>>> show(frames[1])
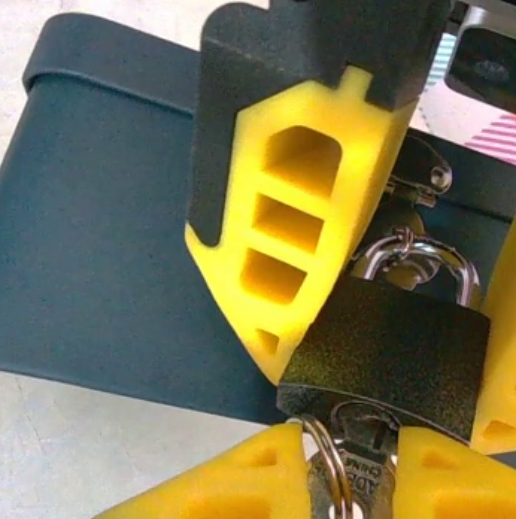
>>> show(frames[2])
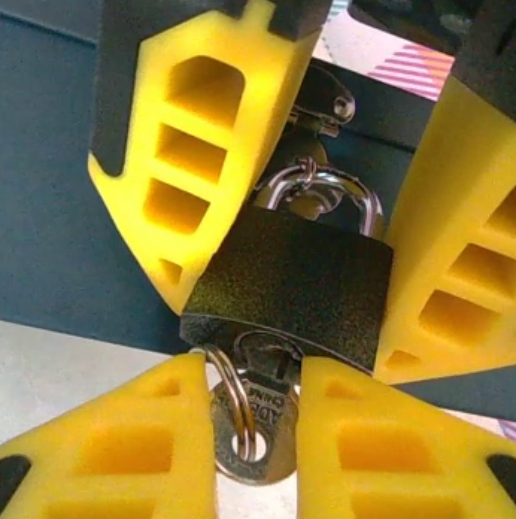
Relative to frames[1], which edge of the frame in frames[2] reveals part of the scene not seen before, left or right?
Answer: right
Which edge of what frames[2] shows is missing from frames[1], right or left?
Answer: right
